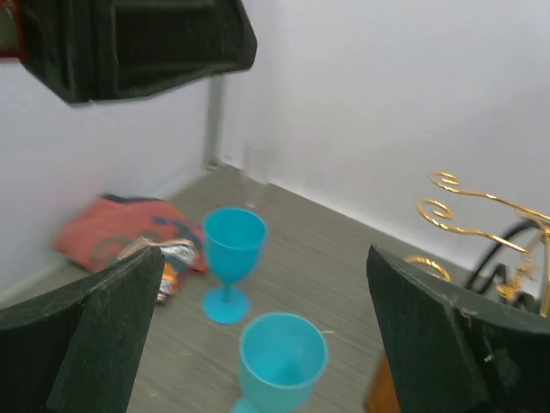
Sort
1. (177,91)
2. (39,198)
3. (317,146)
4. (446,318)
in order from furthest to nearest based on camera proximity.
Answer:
1. (317,146)
2. (177,91)
3. (39,198)
4. (446,318)

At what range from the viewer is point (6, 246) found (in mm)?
546

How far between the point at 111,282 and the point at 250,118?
0.808 m

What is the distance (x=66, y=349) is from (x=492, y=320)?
93 mm

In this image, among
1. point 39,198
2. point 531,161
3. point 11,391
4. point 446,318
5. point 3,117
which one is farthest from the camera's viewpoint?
point 531,161

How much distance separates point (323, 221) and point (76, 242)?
0.478 meters

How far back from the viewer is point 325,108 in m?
0.774

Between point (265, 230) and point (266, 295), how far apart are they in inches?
5.88

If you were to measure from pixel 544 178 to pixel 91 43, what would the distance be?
77.4 centimetres

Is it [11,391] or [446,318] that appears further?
[446,318]

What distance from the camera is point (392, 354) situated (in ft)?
0.391

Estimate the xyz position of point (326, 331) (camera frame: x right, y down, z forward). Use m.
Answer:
(0.079, 0.194, 0.545)

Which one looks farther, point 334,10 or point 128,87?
point 334,10

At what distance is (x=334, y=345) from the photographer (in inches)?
20.81

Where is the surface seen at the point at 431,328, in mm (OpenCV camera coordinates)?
(41, 32, 92)

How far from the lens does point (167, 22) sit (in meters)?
0.101

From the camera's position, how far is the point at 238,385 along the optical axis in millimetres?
452

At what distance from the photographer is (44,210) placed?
58.0cm

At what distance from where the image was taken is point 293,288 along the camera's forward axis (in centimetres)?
60.4

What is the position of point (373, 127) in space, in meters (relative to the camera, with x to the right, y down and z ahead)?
(0.205, -0.166, 0.746)

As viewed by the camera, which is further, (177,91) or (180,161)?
(180,161)

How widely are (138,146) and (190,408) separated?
50.2 cm

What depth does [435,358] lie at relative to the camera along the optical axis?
0.090 meters
